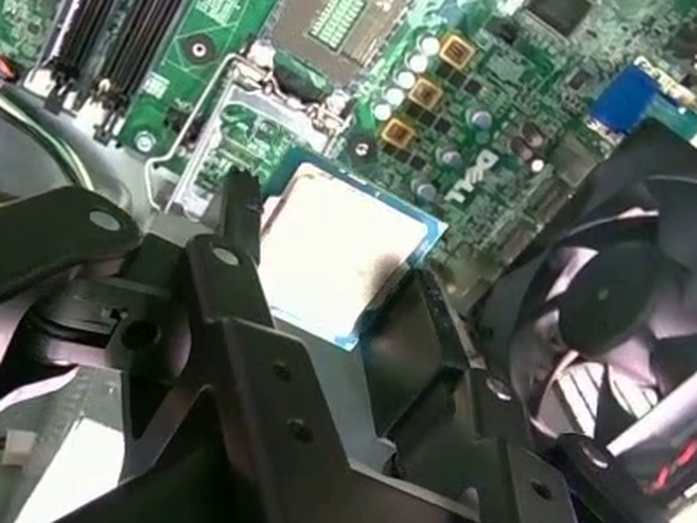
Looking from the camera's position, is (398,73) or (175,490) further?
(398,73)

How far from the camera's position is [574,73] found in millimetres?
283

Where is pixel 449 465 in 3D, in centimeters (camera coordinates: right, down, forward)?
(1.6, 3.2, 10.9)

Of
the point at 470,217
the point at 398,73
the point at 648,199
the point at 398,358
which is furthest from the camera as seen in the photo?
the point at 470,217

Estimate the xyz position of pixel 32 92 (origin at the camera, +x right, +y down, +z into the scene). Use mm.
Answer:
(-115, -62, 245)

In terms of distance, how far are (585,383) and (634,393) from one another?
0.020 metres

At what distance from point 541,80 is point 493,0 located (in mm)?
37

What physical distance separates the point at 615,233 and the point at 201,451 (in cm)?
19.5

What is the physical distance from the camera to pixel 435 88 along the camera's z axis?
0.273m

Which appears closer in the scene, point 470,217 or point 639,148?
point 639,148

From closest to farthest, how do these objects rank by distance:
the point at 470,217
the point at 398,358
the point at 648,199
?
the point at 398,358 → the point at 648,199 → the point at 470,217

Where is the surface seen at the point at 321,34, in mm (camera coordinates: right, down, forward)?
(-11, -84, 264)

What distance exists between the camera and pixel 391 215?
147 mm

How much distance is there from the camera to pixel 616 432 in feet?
0.626

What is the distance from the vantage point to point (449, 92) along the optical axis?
0.282 metres

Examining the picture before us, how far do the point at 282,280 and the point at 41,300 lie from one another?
6.2 centimetres

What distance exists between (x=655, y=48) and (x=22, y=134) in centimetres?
25.4

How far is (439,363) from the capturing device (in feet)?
0.419

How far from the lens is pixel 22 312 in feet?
0.287

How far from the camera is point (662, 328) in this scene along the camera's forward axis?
0.200 meters

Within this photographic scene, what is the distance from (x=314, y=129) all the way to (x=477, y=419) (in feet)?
0.623

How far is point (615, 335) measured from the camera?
208 mm

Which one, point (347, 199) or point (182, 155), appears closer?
point (347, 199)
